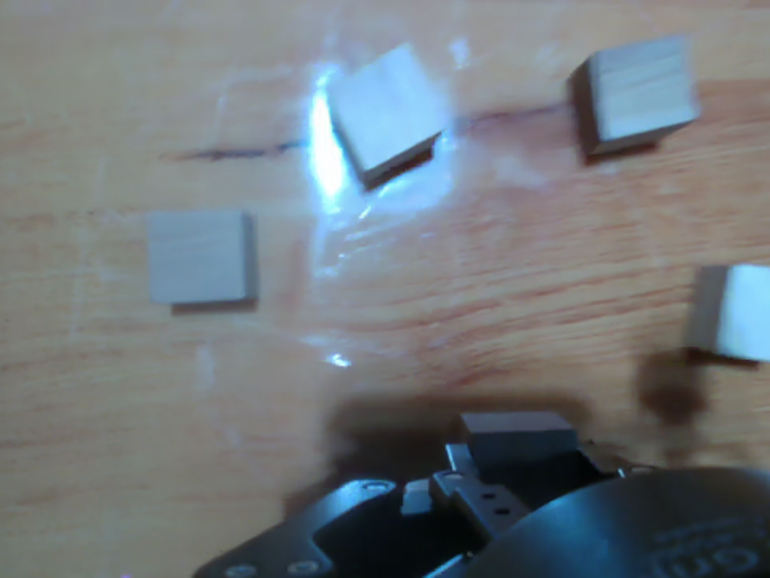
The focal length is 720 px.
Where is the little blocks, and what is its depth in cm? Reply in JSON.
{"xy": [202, 257], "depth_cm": 23.1}
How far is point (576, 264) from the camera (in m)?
0.27
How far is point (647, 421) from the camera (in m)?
0.27
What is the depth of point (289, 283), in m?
0.26
